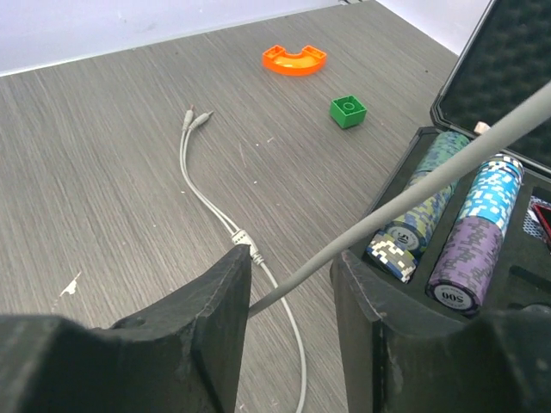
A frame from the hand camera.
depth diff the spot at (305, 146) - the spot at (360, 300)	33.7 cm
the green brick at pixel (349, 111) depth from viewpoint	44.0 cm
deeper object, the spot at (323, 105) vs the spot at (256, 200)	the spot at (323, 105)
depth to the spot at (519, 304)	27.5 cm
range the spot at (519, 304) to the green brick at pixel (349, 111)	27.0 cm
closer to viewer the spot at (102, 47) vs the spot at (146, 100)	the spot at (146, 100)
